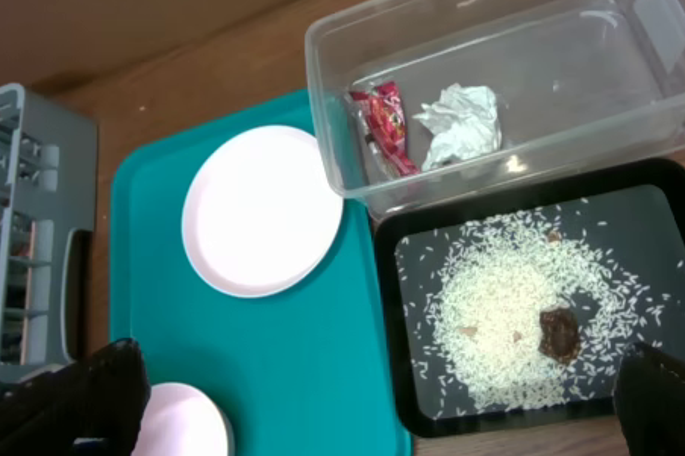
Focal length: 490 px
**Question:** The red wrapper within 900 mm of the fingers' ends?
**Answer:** Yep

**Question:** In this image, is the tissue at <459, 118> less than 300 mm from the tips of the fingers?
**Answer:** Nope

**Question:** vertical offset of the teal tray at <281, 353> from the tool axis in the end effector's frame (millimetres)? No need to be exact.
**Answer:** Down: 274 mm

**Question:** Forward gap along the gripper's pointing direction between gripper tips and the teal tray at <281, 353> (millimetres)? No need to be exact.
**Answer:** 295 mm

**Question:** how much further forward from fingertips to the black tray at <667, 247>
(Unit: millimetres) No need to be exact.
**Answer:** 282 mm

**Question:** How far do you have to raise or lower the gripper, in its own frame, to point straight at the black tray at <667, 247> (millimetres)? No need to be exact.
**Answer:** Down: 146 mm

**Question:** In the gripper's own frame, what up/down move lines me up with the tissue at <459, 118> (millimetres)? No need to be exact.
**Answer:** Down: 59 mm

